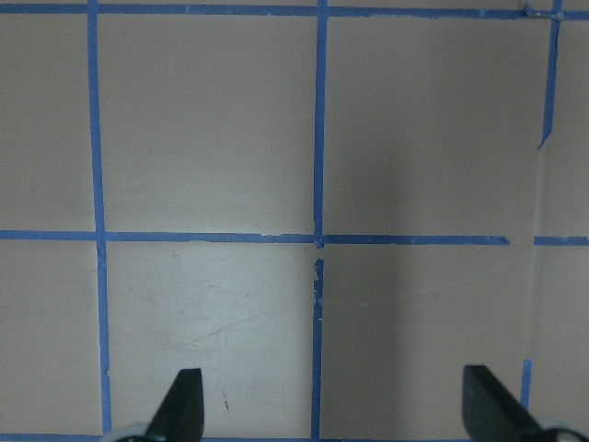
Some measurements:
Q: Compute the depth of the spot at pixel <107, 143> in camera coordinates. In meters, please.
A: 0.459 m
Q: Compute the depth of the spot at pixel <468, 128> in camera coordinates. In meters, please.
A: 0.455 m
Q: So how far away from us is the spot at pixel <112, 348> in this picture in meters?
A: 0.484 m
Q: What's the depth to the spot at pixel <476, 87> in meters?
A: 0.450 m
Q: Tell me if the spot at pixel <568, 220> is beyond 0.24 m from the camera. True or false?
A: true
Q: i need the depth for the spot at pixel <465, 188>
In meters, please.
A: 0.462 m
Q: If I'm looking through this camera, how far away is the spot at pixel <288, 202> in meters?
A: 0.465 m
Q: So how far is the spot at pixel <465, 188> from the spot at pixel <468, 128> in meters?
A: 0.064 m
